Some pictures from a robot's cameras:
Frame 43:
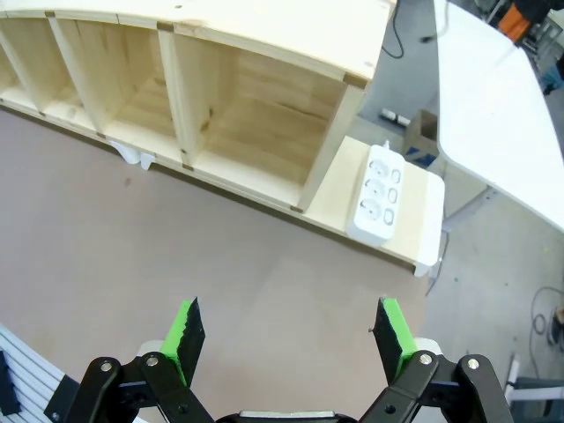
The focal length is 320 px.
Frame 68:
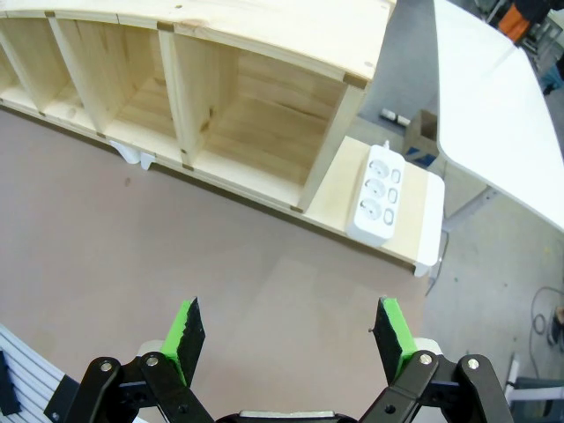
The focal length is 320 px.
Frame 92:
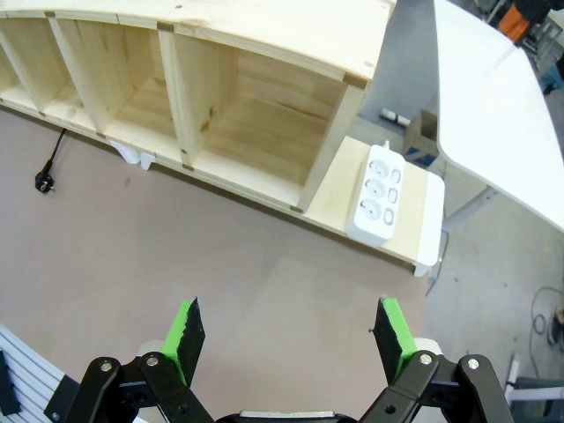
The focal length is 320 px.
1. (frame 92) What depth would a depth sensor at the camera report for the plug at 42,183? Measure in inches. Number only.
19.6
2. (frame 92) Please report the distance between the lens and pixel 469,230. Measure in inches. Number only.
67.4
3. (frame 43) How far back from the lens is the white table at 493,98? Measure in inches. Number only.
35.1
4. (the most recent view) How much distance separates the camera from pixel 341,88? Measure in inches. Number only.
19.0
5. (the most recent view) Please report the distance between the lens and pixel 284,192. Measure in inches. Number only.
19.9
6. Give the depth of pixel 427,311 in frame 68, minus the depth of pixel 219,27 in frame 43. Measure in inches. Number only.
48.0
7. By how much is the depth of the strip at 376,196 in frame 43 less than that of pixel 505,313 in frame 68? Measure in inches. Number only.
40.3
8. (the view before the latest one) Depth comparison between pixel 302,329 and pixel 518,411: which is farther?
pixel 518,411
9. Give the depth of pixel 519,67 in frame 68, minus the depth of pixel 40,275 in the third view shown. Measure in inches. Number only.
25.3
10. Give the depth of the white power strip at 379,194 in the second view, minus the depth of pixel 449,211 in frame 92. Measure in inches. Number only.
-48.4
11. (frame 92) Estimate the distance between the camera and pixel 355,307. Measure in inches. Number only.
20.3
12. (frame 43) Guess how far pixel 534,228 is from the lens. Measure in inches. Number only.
72.7
